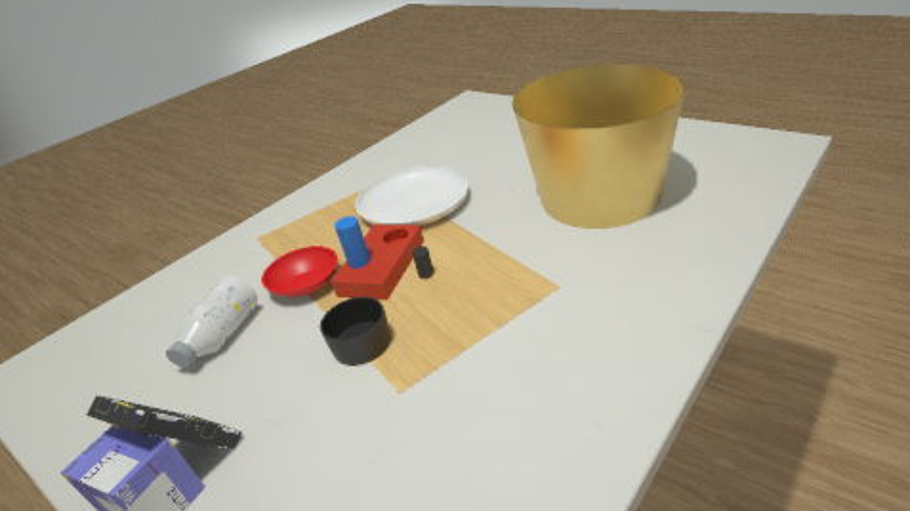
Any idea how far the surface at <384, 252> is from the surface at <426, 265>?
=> Approx. 7.0 cm
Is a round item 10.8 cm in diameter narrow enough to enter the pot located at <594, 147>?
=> Yes
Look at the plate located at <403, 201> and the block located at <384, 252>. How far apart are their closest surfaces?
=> Approx. 0.9 cm
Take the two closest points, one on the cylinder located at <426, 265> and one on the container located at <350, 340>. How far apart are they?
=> Approx. 9.2 cm
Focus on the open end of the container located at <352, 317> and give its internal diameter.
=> Approx. 7.0 cm
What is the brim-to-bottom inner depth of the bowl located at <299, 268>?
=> Approx. 2.4 cm
